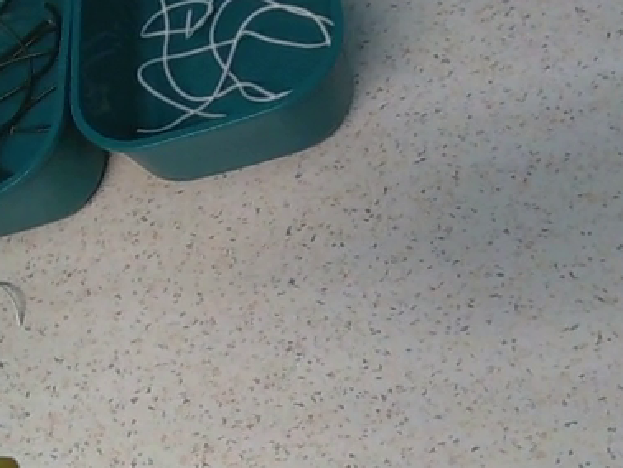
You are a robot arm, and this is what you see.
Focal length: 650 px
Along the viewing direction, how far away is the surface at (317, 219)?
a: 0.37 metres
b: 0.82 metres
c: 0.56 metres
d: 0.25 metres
a
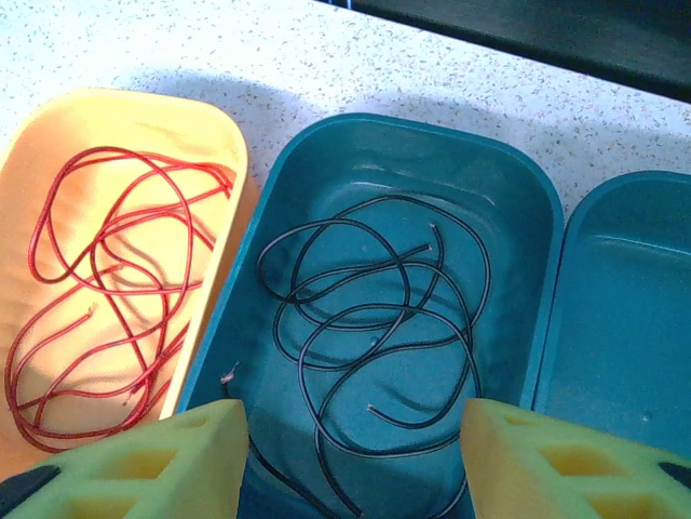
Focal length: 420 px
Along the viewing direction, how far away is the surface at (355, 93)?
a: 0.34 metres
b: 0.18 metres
a
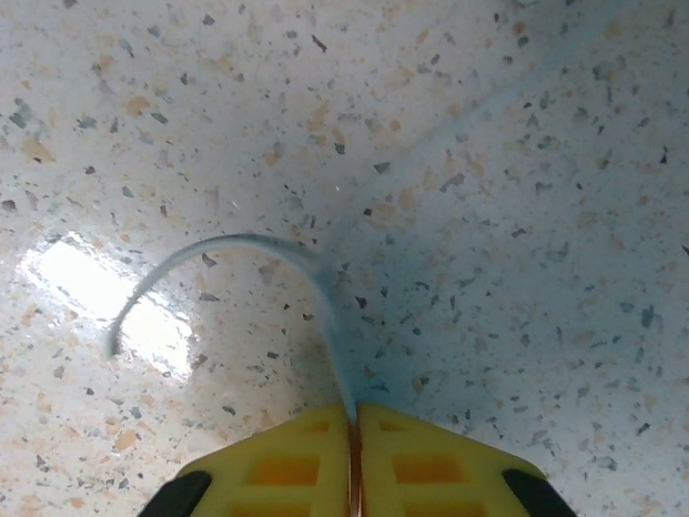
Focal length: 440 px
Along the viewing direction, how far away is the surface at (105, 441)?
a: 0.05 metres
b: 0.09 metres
b
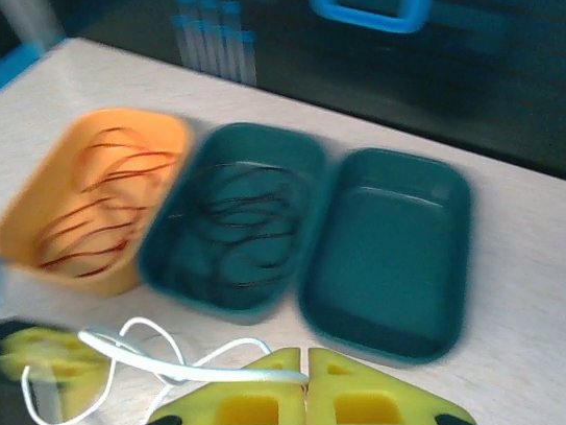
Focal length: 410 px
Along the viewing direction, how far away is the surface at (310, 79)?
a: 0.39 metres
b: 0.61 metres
b
